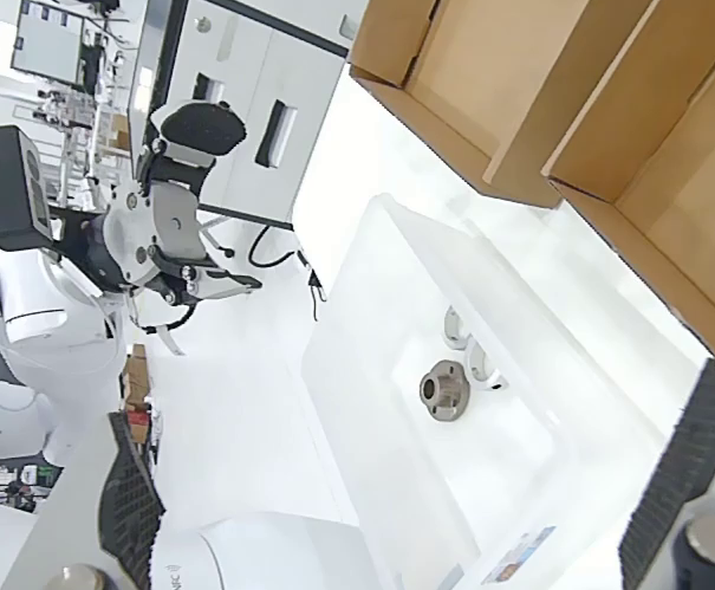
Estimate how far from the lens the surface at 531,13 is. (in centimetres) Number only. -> 50.1
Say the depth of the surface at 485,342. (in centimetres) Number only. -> 33.7
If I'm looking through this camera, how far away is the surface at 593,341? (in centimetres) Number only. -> 38.0
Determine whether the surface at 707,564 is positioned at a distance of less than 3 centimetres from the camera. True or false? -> false
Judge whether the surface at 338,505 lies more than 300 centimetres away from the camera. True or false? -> false
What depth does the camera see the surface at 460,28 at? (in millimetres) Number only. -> 590
